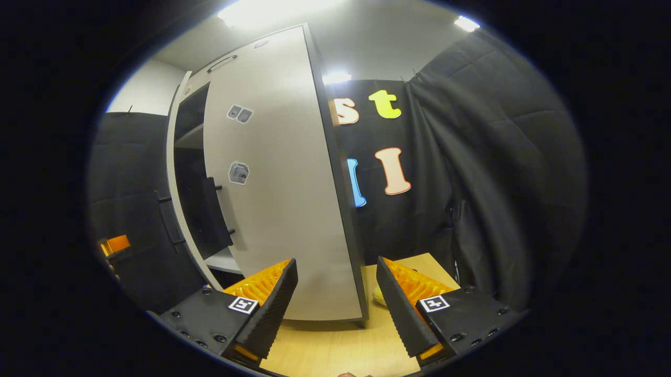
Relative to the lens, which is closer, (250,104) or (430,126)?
(250,104)

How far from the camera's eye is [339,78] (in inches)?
40.32

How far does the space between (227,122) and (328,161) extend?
21.4 cm

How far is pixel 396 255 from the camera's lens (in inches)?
40.18

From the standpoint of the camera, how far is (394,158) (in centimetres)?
101.4

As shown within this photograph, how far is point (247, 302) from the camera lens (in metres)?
0.062

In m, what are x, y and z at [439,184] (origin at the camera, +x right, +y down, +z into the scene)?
(0.700, -0.061, 0.985)

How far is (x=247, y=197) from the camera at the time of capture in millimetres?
258

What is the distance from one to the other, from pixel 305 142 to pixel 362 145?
79.8 cm

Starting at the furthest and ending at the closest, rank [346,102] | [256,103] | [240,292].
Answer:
[346,102] → [256,103] → [240,292]

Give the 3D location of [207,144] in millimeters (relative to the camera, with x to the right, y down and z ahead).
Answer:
(-251, -106, 242)

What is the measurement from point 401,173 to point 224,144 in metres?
1.000

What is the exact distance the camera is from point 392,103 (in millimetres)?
1041

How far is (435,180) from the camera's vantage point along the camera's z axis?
39.45 inches

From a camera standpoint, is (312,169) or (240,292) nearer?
(240,292)

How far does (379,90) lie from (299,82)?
110.6cm

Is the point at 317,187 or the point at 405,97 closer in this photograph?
the point at 317,187

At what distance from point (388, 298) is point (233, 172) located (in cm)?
29.8

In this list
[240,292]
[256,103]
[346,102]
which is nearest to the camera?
[240,292]

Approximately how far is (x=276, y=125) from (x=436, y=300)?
0.304m

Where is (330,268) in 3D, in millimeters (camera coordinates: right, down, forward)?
(-11, 155, 270)

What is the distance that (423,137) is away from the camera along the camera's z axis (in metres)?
1.037

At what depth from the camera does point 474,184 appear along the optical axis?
0.720 metres
